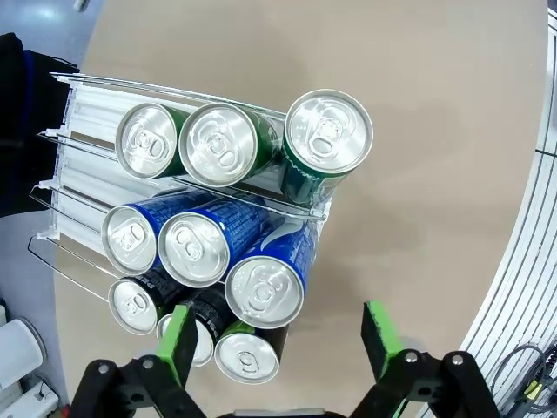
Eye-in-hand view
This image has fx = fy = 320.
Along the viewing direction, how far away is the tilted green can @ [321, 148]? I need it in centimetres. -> 17.1
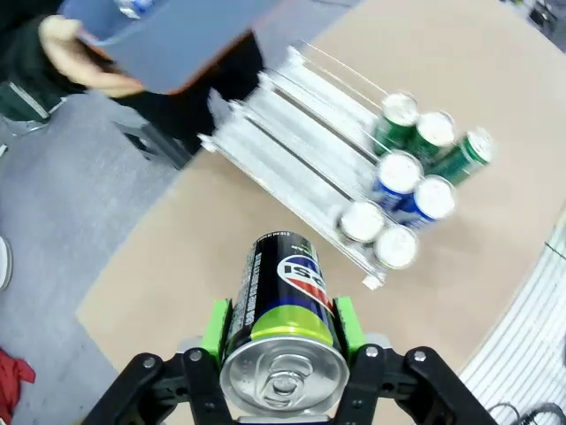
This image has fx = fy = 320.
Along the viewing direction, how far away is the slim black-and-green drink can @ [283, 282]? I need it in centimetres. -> 13.5
